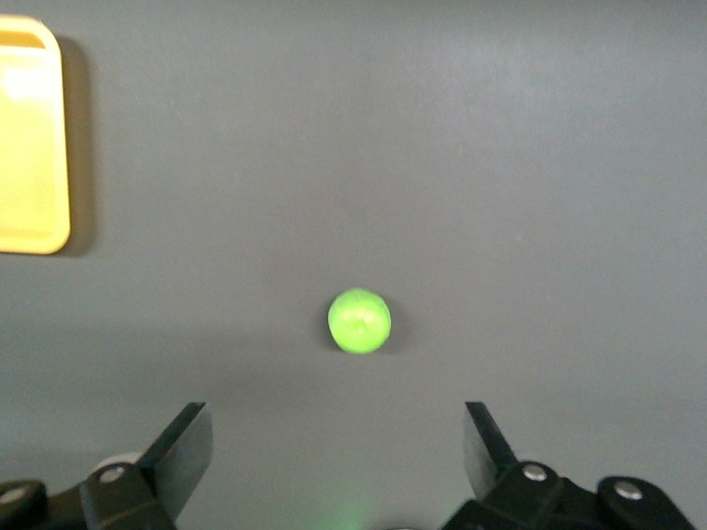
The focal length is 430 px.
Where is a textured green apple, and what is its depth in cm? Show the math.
Location: (359, 315)
Edges: (359, 288), (359, 353)
Size in the image = 353 − 288 = 65 px
Real size ≈ 7.8 cm
Distance from the camera = focal length × real size ÷ size in the image = 430 × 7.8 ÷ 65 = 51.6 cm
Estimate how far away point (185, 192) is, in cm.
52.4
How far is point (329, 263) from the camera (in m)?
0.536
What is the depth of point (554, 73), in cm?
49.4
